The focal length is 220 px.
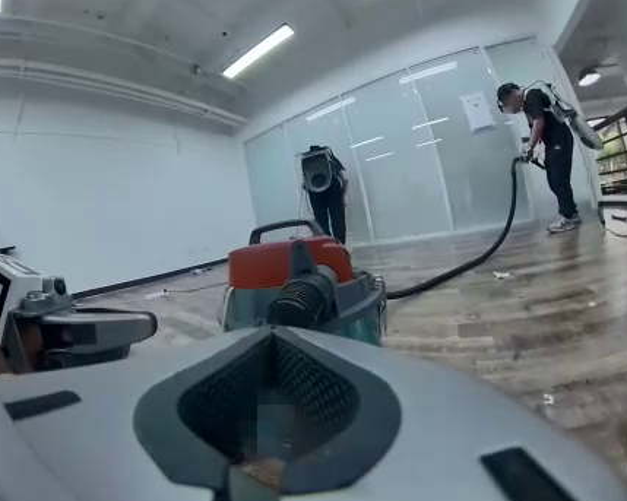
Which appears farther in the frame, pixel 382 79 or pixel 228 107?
pixel 228 107

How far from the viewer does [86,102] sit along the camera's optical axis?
174.1 centimetres

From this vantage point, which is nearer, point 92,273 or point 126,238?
point 92,273

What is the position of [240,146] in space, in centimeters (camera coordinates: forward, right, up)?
(438.9, -158.5, 232.0)

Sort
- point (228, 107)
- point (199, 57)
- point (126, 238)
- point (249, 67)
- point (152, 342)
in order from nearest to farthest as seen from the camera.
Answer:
point (152, 342), point (126, 238), point (199, 57), point (249, 67), point (228, 107)

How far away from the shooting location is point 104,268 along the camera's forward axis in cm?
220.4

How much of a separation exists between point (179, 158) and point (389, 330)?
3.990m

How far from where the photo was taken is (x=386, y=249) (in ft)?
9.592

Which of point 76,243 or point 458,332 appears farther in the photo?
point 76,243

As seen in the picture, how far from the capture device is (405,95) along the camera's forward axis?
9.043 feet

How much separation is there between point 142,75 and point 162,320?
3975mm

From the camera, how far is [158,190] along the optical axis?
9.486ft

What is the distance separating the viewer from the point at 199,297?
1744mm

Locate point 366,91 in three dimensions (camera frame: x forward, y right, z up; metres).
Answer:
(2.985, 0.920, 2.463)

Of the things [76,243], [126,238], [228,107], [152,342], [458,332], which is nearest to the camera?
[458,332]

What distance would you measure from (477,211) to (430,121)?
137.0 centimetres

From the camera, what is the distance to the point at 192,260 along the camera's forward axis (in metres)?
3.453

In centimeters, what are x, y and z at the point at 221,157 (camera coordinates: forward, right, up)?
(396.7, -184.2, 190.7)

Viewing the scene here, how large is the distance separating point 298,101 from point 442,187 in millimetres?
2835

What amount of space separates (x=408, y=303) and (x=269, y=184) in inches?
145.86

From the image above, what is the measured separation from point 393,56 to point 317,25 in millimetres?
1410

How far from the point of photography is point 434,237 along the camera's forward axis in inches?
120.22

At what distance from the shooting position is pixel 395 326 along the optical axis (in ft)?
3.110
